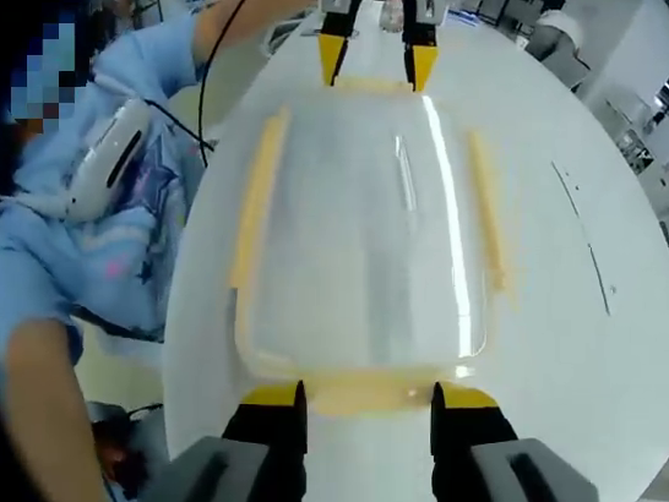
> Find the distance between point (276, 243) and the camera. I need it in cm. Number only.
25
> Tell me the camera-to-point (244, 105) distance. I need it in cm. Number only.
38
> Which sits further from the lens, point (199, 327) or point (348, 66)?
point (348, 66)
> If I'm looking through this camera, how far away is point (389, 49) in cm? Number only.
52
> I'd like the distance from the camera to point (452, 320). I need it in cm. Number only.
22
